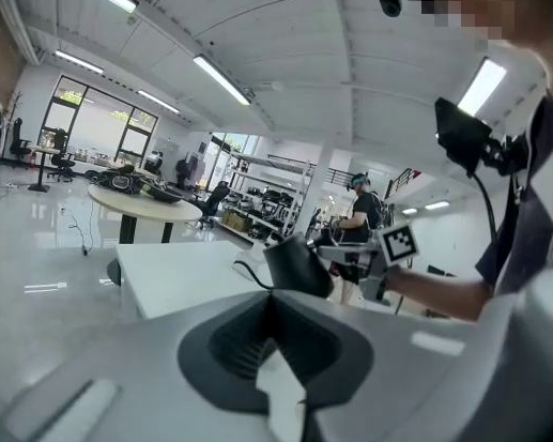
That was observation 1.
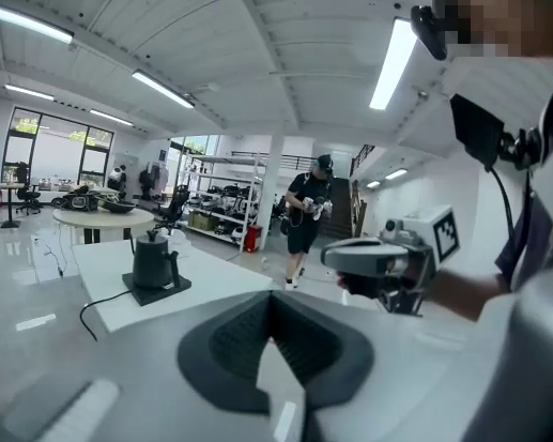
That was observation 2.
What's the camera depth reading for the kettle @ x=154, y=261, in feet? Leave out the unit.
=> 1.3
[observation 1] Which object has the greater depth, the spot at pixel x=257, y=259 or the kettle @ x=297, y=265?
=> spot at pixel x=257, y=259
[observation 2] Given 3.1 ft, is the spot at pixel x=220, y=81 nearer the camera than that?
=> Nope
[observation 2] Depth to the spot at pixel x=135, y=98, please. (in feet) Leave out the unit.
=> 7.2
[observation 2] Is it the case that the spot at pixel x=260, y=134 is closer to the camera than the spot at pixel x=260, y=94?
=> Nope
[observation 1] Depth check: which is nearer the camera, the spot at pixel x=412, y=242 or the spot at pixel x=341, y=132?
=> spot at pixel x=412, y=242
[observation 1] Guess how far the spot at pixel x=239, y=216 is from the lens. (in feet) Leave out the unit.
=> 10.8
